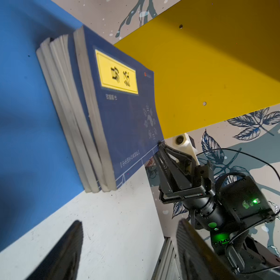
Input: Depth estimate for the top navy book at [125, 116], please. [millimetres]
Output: I'd estimate 172 millimetres.
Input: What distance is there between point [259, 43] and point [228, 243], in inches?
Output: Roughly 12.1 inches in a straight line.
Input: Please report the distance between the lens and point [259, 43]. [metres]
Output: 0.241 metres or so.
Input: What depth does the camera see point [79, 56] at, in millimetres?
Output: Point [79, 56] sits about 124 millimetres away.
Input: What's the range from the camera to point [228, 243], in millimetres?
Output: About 293 millimetres.
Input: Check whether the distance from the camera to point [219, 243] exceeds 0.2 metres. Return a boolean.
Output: True
